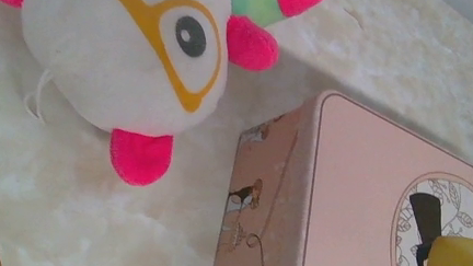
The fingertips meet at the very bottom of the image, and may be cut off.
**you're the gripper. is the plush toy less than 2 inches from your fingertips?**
No.

